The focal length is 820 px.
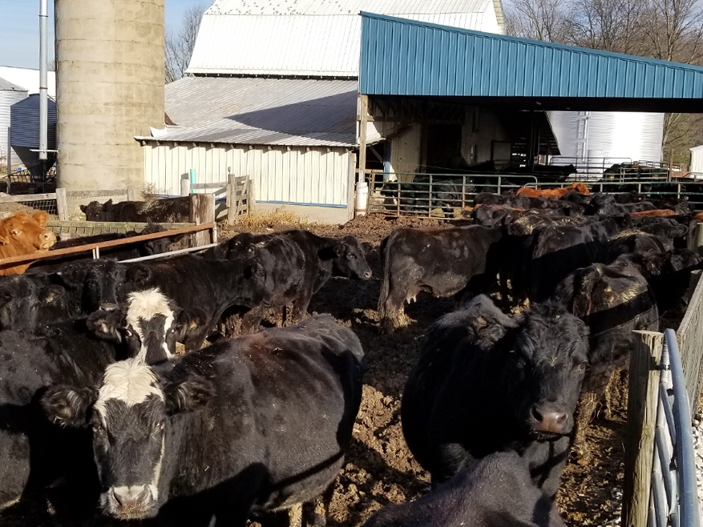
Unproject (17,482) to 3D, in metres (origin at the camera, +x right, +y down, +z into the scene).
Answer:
(-1.90, 1.24, 4.63)

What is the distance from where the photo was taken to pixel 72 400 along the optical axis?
13.5 feet

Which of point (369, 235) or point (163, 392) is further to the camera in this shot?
point (369, 235)

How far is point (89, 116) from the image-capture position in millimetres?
23514

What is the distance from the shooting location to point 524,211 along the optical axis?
48.6 feet

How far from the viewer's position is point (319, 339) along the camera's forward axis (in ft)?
18.3

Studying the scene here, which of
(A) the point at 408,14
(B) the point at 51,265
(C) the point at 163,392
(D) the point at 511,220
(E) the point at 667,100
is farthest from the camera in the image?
(A) the point at 408,14

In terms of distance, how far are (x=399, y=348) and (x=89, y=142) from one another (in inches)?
652

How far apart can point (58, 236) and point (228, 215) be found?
8704 millimetres

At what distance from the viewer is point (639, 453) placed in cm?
433

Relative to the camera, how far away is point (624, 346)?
498cm

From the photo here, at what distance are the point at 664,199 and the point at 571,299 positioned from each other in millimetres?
13223

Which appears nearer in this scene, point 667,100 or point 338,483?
point 338,483

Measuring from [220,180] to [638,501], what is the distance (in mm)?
20506

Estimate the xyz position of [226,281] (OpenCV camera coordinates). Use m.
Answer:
(-1.43, 0.20, 9.30)

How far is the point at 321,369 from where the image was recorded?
5249 mm

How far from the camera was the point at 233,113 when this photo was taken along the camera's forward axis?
2858 centimetres

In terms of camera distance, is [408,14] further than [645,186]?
Yes

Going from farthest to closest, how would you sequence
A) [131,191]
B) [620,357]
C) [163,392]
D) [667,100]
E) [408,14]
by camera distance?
[408,14] > [667,100] > [131,191] > [620,357] > [163,392]

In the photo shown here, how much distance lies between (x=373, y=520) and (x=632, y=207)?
1479cm

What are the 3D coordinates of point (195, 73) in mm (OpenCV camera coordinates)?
(-6723, -8179, 34837)

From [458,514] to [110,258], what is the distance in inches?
271

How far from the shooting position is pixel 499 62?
21.0m
